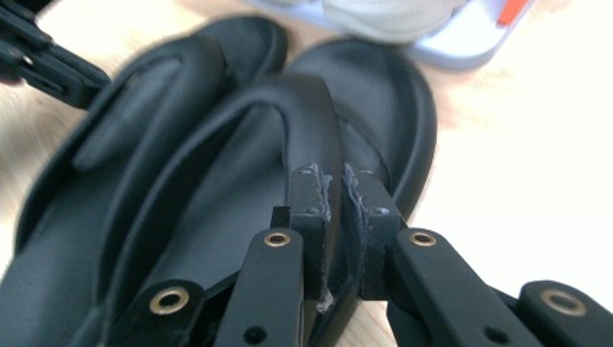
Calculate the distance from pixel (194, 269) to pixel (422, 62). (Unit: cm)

About 18.5 cm, straight-line.

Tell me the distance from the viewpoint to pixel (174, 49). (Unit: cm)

Roughly 18.7 cm from the viewpoint.

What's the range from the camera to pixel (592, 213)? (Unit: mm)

141 mm or so.

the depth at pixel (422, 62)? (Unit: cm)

Roughly 20.1 cm from the viewpoint.

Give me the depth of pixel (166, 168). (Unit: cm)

About 17.2 cm from the camera.

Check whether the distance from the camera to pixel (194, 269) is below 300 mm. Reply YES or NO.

YES

